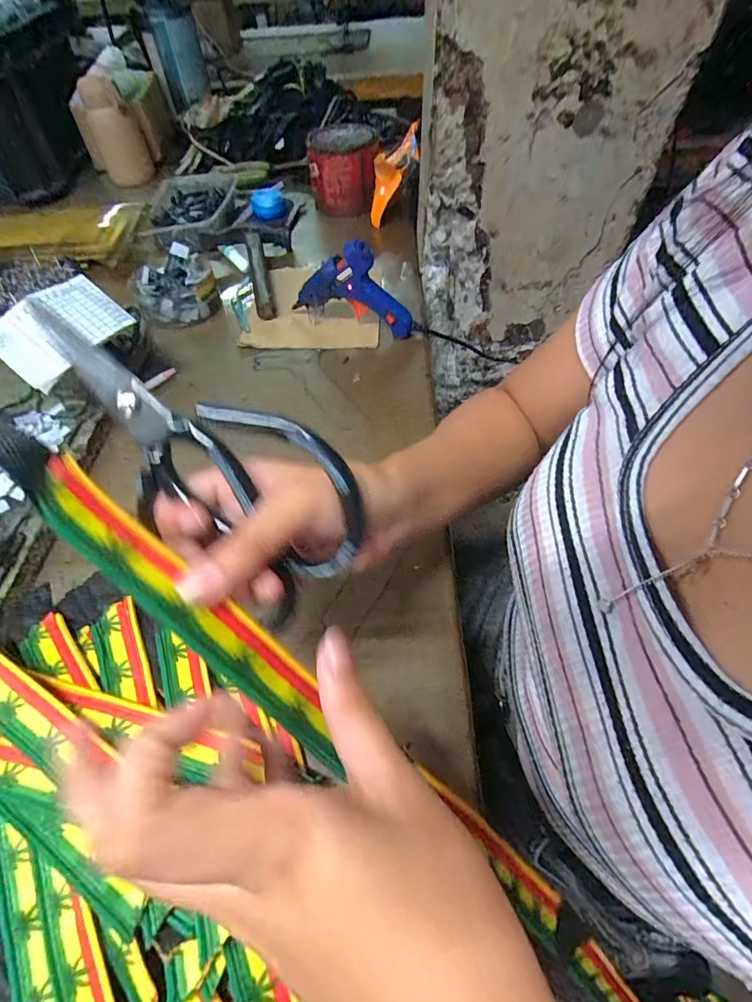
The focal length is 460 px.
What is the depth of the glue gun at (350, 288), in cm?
49.5
